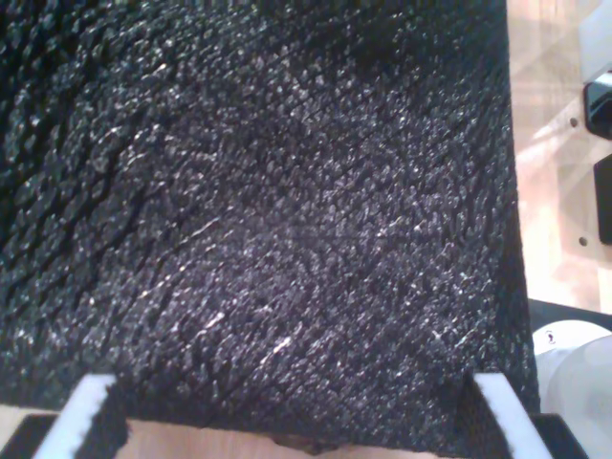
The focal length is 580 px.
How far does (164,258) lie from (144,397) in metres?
0.056

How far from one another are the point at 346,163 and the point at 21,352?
16.6 cm

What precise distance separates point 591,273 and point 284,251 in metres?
0.268

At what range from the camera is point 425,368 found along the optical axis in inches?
10.25

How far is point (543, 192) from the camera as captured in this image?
17.10 inches

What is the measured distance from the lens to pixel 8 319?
221 mm

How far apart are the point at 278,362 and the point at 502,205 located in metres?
0.154

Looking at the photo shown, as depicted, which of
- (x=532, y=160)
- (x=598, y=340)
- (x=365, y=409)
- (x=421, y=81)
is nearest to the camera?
(x=365, y=409)

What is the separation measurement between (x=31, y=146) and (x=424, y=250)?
0.599 ft

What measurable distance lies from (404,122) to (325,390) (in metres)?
0.151

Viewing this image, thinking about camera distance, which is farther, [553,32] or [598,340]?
[553,32]

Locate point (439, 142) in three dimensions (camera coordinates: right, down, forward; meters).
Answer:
(0.072, -0.050, 0.317)

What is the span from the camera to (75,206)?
0.798 feet

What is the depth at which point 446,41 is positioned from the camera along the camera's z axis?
1.151 ft

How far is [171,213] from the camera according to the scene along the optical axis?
0.831 feet

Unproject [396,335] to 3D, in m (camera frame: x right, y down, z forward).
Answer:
(0.040, 0.045, 0.261)

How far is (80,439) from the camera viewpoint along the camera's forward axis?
0.106m

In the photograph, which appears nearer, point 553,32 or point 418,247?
point 418,247

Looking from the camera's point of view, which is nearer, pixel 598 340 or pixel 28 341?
pixel 28 341

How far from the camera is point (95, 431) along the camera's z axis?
111mm

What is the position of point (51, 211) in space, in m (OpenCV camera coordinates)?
(-0.104, -0.009, 0.240)

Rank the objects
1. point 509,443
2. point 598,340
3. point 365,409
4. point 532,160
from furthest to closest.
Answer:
1. point 532,160
2. point 598,340
3. point 365,409
4. point 509,443

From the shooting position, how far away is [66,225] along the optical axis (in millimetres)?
239
